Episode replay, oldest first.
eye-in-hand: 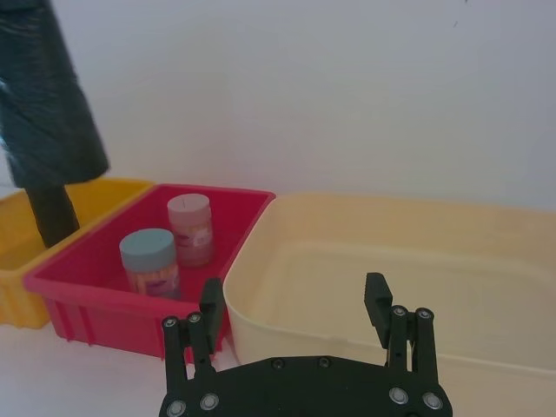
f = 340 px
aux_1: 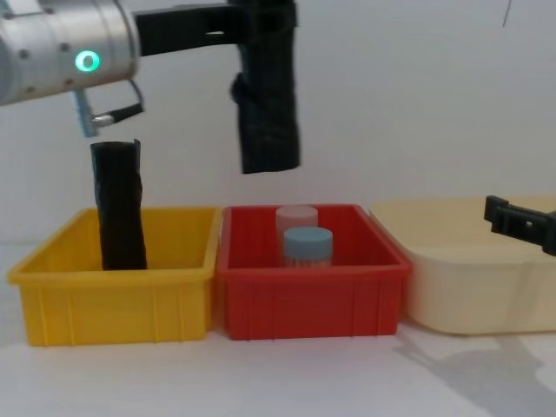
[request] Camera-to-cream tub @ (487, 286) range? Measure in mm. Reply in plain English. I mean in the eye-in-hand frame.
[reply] The cream tub @ (487, 286) sits 391 mm from the camera.
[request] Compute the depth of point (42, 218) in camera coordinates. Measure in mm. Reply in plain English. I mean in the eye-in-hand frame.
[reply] The depth at point (42, 218) is 410 mm.
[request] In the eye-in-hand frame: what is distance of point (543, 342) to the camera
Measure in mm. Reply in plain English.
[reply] Point (543, 342) appears at a camera distance of 322 mm.
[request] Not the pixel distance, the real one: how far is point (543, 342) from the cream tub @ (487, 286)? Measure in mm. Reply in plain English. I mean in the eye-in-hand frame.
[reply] distance from point (543, 342) to the cream tub @ (487, 286) is roughly 79 mm
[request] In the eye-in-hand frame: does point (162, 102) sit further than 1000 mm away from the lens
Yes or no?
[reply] No
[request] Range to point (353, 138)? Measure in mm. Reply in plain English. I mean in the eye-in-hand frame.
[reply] Point (353, 138) appears at a camera distance of 486 mm.
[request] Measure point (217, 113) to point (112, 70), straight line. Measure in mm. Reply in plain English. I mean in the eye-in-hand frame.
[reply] Straight-line distance, point (217, 113) to point (112, 70): 183 mm.
